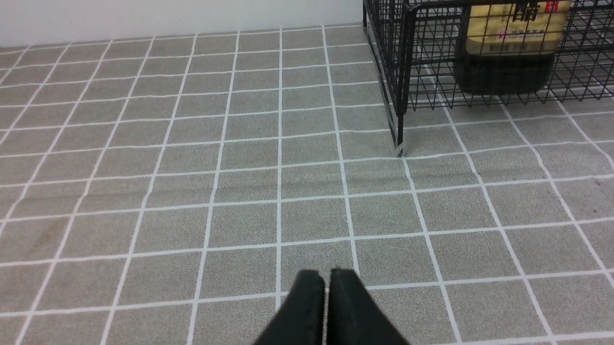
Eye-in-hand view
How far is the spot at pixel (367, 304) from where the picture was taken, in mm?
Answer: 95 millimetres
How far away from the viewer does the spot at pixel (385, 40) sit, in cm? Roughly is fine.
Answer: 42 centimetres
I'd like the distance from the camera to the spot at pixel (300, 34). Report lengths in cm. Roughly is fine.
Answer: 56 centimetres
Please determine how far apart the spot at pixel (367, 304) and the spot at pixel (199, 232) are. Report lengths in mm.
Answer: 249 millimetres
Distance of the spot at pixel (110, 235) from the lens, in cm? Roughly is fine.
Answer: 33 centimetres
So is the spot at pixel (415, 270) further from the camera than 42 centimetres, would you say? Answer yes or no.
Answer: No
